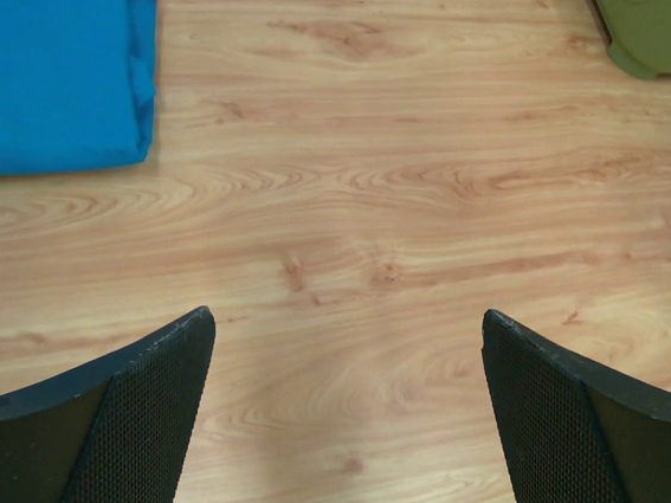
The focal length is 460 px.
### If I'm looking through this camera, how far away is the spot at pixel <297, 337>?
40.3 cm.

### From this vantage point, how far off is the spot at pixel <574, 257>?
48.2 cm.

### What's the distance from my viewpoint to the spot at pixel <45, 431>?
6.8 cm.

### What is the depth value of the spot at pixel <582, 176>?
52.0 cm.

